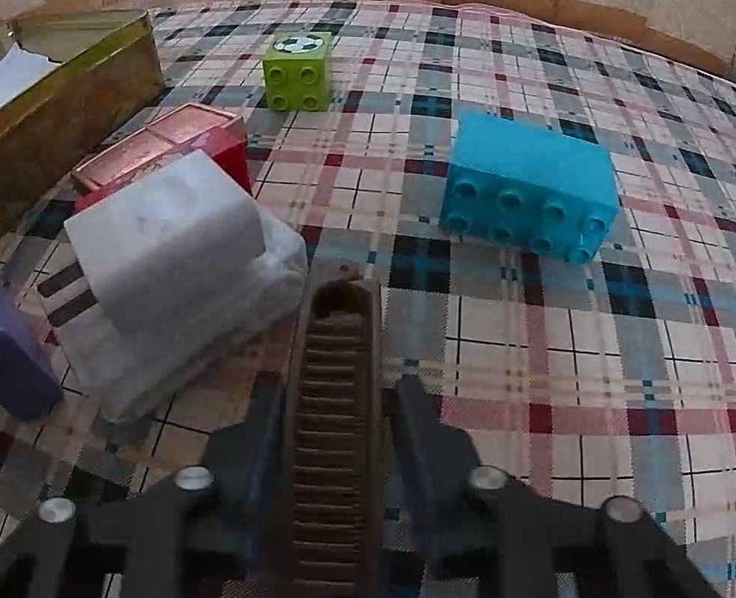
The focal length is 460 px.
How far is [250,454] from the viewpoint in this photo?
0.088m

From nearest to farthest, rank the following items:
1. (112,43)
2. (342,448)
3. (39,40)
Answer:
(342,448) < (112,43) < (39,40)

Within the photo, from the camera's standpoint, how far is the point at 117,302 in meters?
0.097

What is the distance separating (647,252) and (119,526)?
0.203 meters

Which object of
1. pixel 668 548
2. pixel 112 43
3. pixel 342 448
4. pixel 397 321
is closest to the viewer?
pixel 668 548

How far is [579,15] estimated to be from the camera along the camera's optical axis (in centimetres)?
32.7

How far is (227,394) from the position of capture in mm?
131

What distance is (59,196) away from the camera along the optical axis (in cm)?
18.4

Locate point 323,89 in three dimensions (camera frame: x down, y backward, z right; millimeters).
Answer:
(-105, -214, -21)

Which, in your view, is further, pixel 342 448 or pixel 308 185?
pixel 308 185

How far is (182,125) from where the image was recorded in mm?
188

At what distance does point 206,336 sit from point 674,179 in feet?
0.783

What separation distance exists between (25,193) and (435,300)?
195 mm

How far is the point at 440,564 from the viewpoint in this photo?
0.068m

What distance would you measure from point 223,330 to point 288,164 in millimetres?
99

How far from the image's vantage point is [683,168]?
8.36 inches

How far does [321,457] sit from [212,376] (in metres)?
0.048

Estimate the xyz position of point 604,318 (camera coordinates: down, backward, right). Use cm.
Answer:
(0.8, -15.1, 8.6)

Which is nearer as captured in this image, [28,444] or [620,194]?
[28,444]

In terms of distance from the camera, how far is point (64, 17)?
0.754 feet

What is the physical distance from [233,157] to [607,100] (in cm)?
24.0

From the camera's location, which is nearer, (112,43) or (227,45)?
(112,43)

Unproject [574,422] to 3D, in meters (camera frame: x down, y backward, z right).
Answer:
(0.038, -0.128, 0.064)
